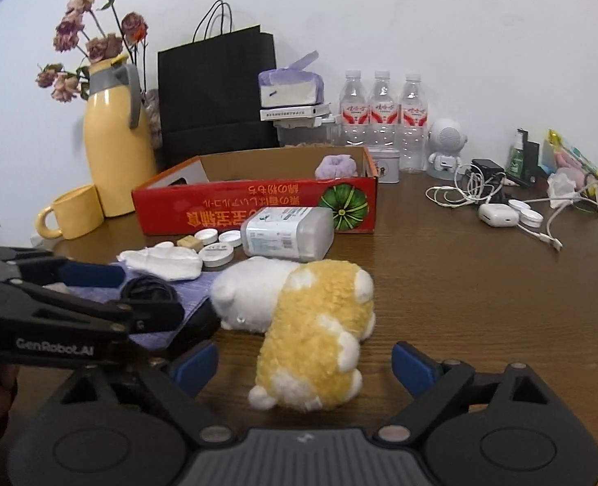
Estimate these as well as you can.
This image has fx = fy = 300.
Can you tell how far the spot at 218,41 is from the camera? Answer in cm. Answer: approximately 49.7 cm
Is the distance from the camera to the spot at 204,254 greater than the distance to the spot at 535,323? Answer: yes
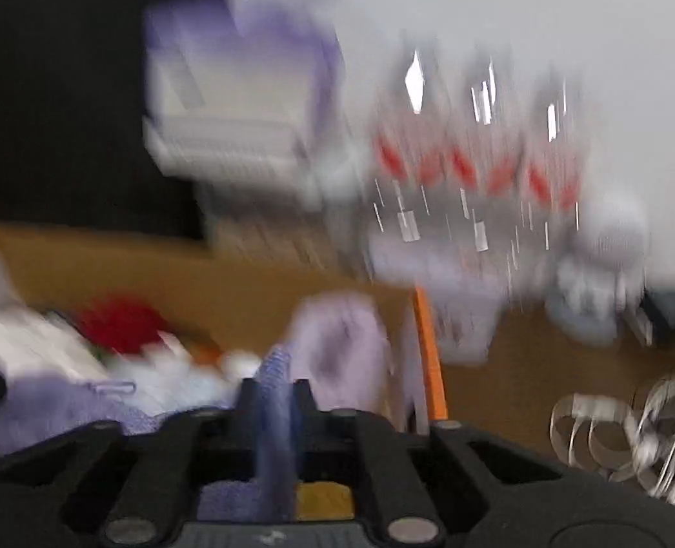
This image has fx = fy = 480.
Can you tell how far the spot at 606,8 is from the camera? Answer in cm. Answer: approximately 32.7 cm
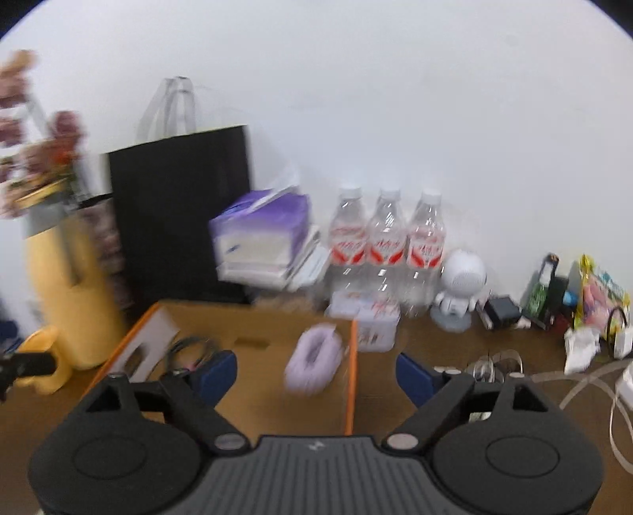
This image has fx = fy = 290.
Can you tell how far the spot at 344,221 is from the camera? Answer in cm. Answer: approximately 45.7 cm
